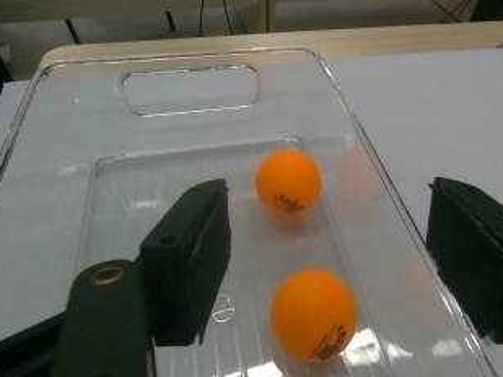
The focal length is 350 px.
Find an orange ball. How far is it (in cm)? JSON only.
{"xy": [313, 306], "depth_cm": 15.5}
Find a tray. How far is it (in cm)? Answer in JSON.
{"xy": [140, 125], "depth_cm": 27.5}
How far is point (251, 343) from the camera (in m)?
0.18
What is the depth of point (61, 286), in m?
0.19
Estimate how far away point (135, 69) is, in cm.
20.1
